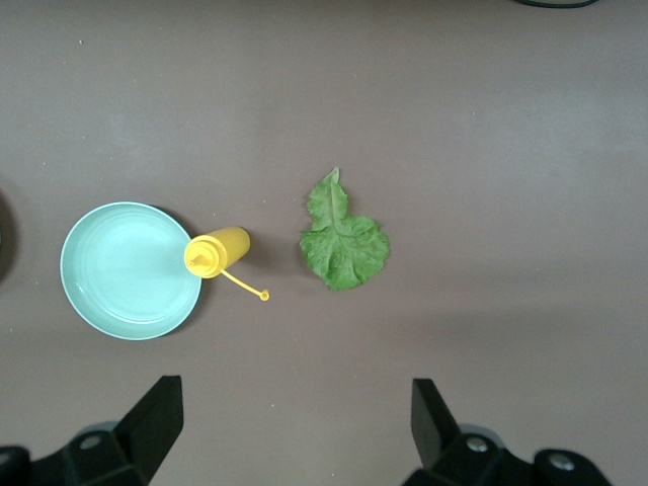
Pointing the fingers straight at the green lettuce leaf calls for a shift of 1.6 inches to the right and 0.3 inches up.
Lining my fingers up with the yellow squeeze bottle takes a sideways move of 4.1 inches to the left.
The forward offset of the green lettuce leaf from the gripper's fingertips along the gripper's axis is 15.6 inches.
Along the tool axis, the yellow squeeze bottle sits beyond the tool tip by 10.2 inches.
